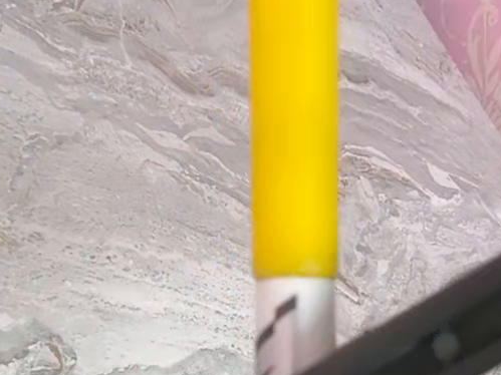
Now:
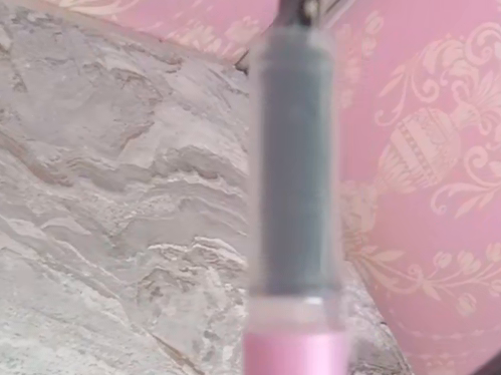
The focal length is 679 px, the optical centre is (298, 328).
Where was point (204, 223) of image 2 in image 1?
[354, 130]
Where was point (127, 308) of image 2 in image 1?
hidden
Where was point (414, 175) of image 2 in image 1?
out of view
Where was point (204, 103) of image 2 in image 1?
[352, 3]
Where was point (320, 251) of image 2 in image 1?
moved
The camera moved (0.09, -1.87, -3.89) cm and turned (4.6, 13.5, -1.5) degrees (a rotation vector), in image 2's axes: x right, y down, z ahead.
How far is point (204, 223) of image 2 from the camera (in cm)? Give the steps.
Match in image 1: (354, 130)
Lens distortion: small, but non-square pixels can throw off triangulation
Depth ≈ 57.5 cm
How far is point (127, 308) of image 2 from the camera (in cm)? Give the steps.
Match in image 1: hidden, so can't triangulate
Depth ≈ 45.6 cm
